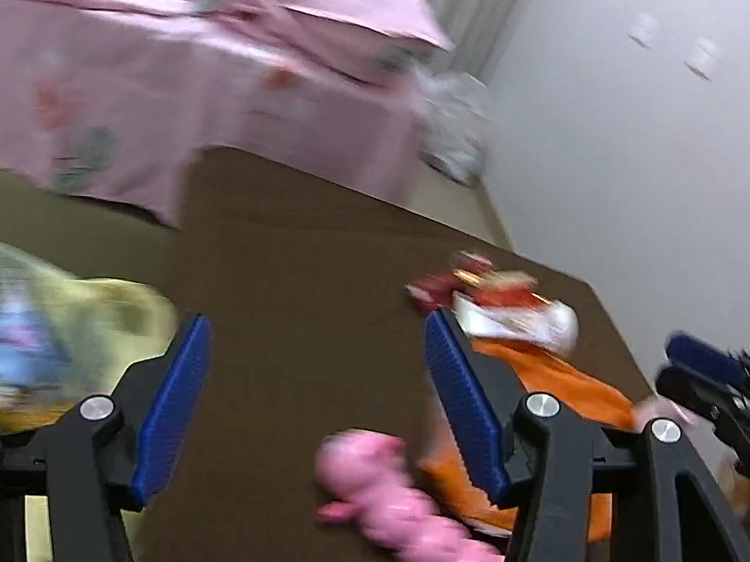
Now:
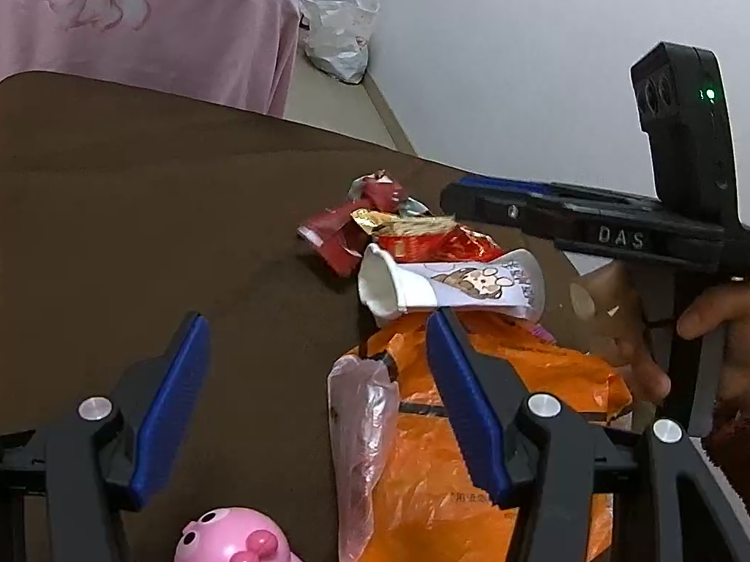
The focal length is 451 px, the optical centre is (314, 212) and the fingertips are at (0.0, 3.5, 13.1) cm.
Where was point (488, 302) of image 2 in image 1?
[526, 337]
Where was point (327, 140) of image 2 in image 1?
[438, 232]
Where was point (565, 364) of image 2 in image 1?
[587, 386]
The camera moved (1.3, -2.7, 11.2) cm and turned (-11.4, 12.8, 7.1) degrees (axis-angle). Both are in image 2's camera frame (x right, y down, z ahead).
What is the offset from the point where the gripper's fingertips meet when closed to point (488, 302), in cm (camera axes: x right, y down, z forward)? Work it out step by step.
Match in image 1: (526, 337)
Lens distortion: too large to triangulate
Depth by eye ≈ 17.9 cm
Right of the camera ≈ 7.4 cm
Down from the camera ≈ 3.8 cm
Offset = (right, down, depth) − fingertips = (7.4, 3.8, 17.9) − (0.0, 3.5, 13.1) = (7.4, 0.3, 4.8) cm
Is that point where the fingertips would close? no
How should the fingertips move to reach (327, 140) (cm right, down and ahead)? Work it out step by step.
Match in image 1: (438, 232)
Lens distortion: small
Corrected for the turn = (438, 232) rotated by (11.4, -12.8, -7.1) degrees = (331, 133)
Disparity in y = 133 − 140 = -7 px, too small to triangulate
Depth by eye ≈ 37.5 cm
Right of the camera = (x − centre x) × depth / focal length = (327 − 314) × 37.5 / 451 = 1.1 cm
Down from the camera = (y − centre y) × depth / focal length = (140 − 212) × 37.5 / 451 = -6.0 cm
Offset = (right, down, depth) − fingertips = (1.1, -6.0, 37.5) − (0.0, 3.5, 13.1) = (1.1, -9.5, 24.4) cm
Is that point where the fingertips would close? no
